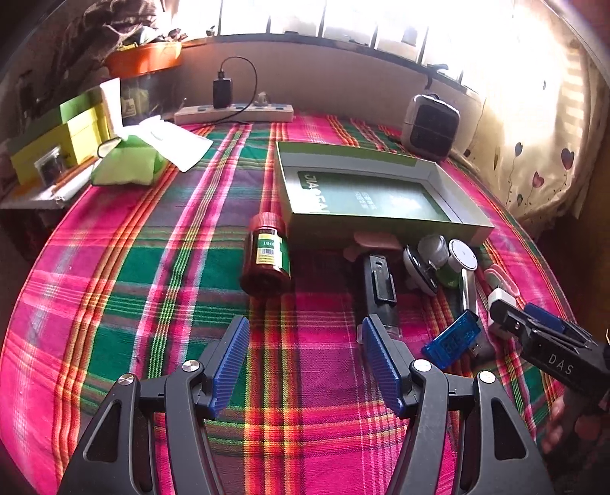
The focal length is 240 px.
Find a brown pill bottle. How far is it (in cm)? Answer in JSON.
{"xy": [265, 273], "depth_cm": 13.6}
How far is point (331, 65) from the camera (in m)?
0.459
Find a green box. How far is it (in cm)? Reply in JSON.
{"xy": [335, 191], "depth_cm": 25.2}
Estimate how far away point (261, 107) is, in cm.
41.6
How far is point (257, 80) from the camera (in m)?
0.490
